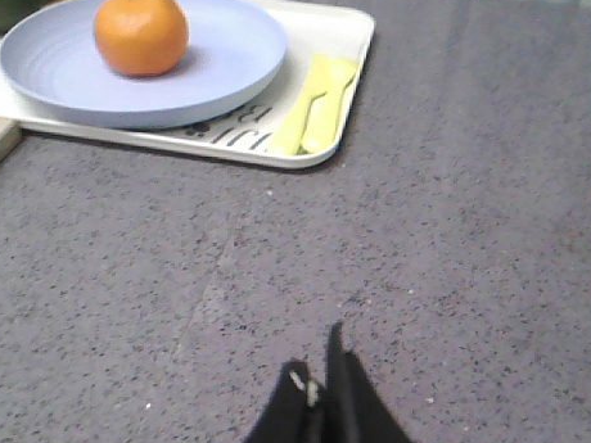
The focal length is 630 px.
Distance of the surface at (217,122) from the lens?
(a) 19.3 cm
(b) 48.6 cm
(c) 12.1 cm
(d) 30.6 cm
b

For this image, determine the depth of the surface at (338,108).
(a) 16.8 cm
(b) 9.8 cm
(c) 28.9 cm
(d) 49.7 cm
d

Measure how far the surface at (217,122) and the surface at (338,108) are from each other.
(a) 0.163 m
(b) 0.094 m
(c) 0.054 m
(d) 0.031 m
b

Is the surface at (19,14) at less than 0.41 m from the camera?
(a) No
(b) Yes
a

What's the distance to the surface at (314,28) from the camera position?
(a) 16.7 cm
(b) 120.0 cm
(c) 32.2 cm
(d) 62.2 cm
d

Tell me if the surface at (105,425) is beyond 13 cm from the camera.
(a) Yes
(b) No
a

